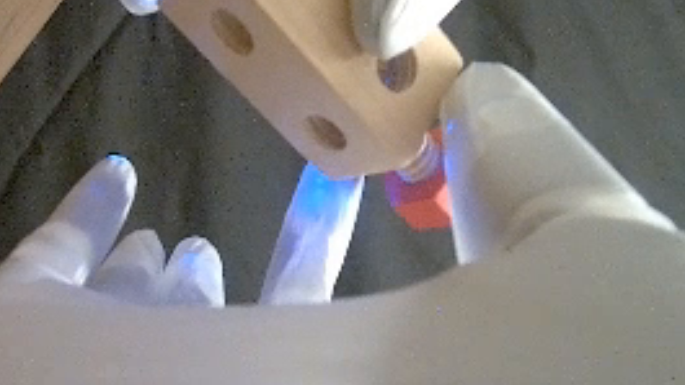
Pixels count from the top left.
Query: Point to the wooden block. If it isn't there, say 'n/a'.
Result: column 303, row 6
